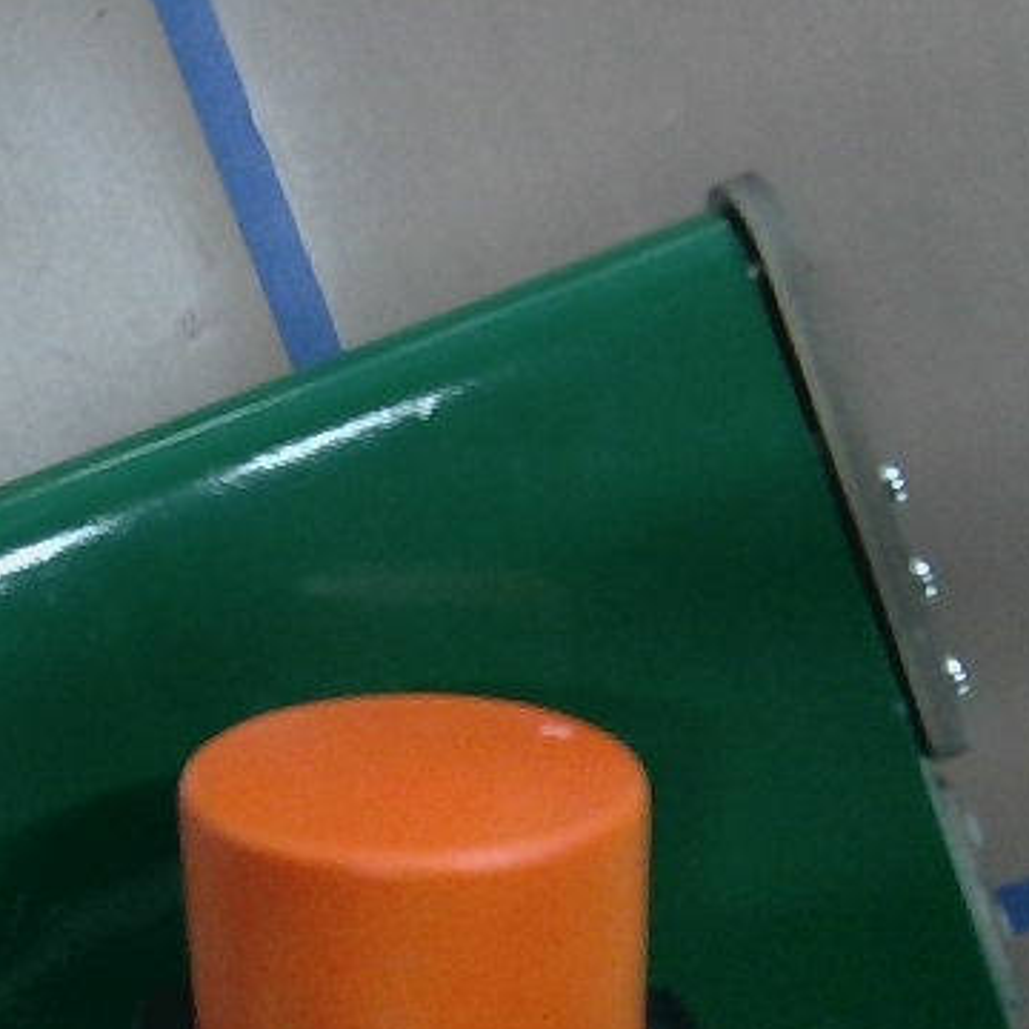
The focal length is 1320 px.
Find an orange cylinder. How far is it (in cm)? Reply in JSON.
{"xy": [418, 864], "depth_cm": 11.7}
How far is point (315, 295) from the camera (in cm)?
24.6
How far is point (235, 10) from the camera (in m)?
0.240
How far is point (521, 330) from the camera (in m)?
0.177
